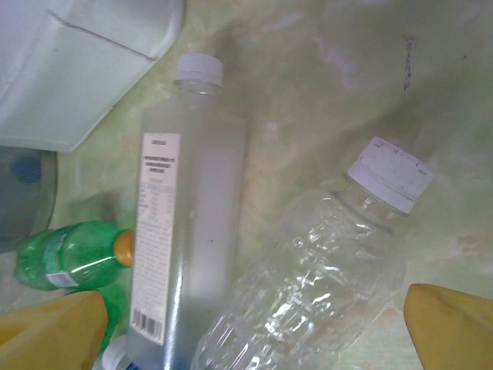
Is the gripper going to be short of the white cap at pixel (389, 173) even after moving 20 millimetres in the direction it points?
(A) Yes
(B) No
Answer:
A
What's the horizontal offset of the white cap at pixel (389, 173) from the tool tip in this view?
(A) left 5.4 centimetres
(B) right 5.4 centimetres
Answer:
B
